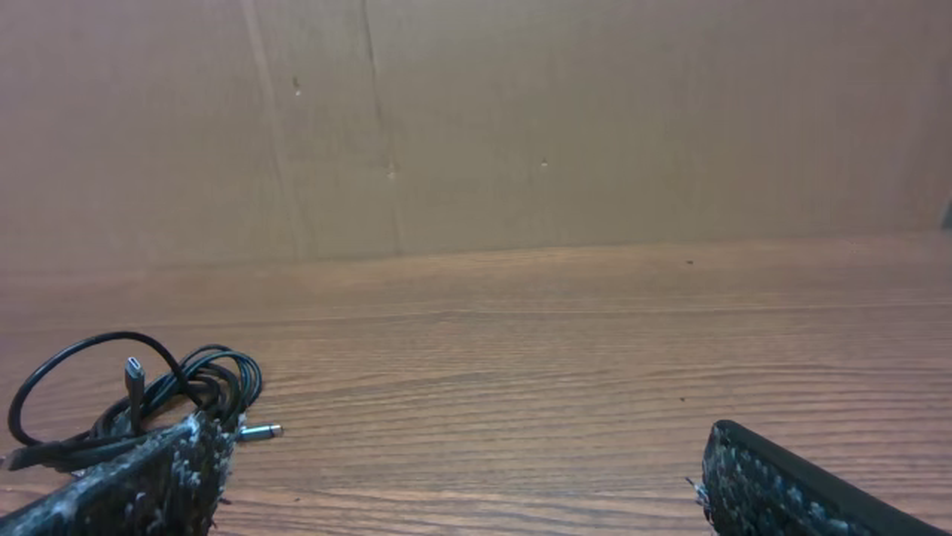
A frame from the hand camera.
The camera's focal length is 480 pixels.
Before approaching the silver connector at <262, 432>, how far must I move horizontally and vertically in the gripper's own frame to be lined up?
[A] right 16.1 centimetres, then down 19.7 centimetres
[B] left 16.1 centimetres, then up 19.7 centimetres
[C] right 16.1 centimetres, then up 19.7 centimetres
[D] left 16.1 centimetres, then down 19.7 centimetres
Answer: D
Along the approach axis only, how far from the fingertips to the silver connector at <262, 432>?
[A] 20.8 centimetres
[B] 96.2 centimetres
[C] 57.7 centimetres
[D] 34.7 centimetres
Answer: A
